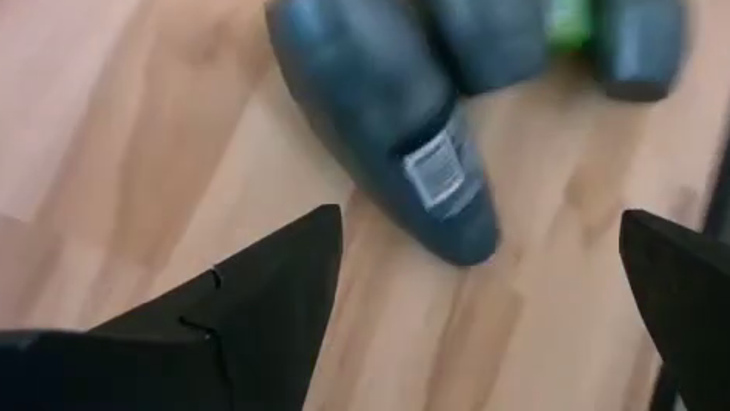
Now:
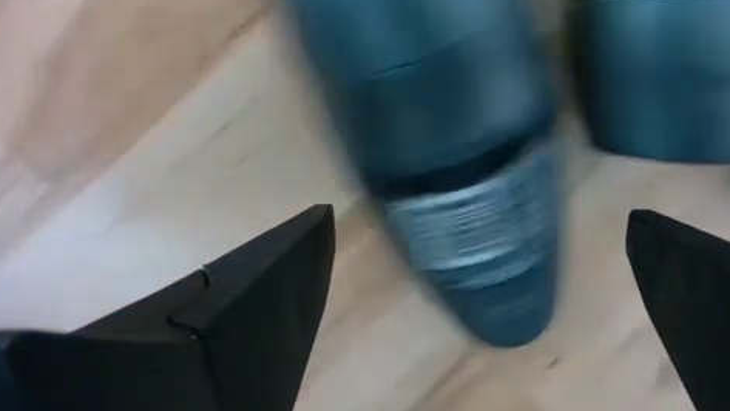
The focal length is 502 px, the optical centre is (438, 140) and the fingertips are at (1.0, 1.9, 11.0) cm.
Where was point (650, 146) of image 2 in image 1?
[496, 82]
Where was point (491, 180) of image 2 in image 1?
[439, 133]
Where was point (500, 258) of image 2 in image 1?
[460, 189]
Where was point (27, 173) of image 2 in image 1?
[127, 263]
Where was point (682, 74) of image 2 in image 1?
[492, 38]
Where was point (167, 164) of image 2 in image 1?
[220, 220]
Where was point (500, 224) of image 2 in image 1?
[452, 163]
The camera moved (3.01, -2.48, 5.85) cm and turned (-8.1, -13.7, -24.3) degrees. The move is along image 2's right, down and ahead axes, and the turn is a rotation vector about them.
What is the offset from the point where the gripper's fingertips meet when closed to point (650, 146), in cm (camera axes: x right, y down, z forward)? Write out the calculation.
Match in image 1: (496, 82)
Lens distortion: small
With the camera's turn undone = (496, 82) rotated by (8.1, 13.7, 24.3) degrees = (660, 63)
Parallax in y = 63 - 146 = -83 px
Pixels from centre = 63 - 140 = -77 px
Depth = (focal length * move down - pixels from centre * move ahead) / parallax = (502 * (-2.48) - (-77) * 5.85) / (-83) = (-1244.96 - (-450.45)) / (-83) = -794.51 / (-83) = 9.6 cm
Right of the camera = (x - centre x) * depth / focal length = (650 - 438) * 9.6 / 502 = 4.1 cm
Down from the camera = (y - centre y) * depth / focal length = (146 - 140) * 9.6 / 502 = 0.1 cm
Offset = (right, down, depth) - fingertips = (4.1, 0.1, 9.6) - (1.0, 1.9, 11.0) = (3.1, -1.8, -1.4) cm
Between the fingers? no
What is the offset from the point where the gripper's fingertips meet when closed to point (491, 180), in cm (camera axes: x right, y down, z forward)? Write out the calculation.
Match in image 1: (439, 133)
Lens distortion: small
With the camera's turn undone = (439, 133) rotated by (8.1, 13.7, 24.3) degrees = (577, 89)
Parallax in y = 89 - 180 = -91 px
Pixels from centre = 89 - 140 = -51 px
Depth = (focal length * move down - pixels from centre * move ahead) / parallax = (502 * (-2.48) - (-51) * 5.85) / (-91) = (-1244.96 - (-298.35)) / (-91) = -946.61 / (-91) = 10.4 cm
Right of the camera = (x - centre x) * depth / focal length = (491 - 438) * 10.4 / 502 = 1.1 cm
Down from the camera = (y - centre y) * depth / focal length = (180 - 140) * 10.4 / 502 = 0.8 cm
Offset = (right, down, depth) - fingertips = (1.1, 0.8, 10.4) - (1.0, 1.9, 11.0) = (0.1, -1.1, -0.6) cm
Between the fingers? maybe
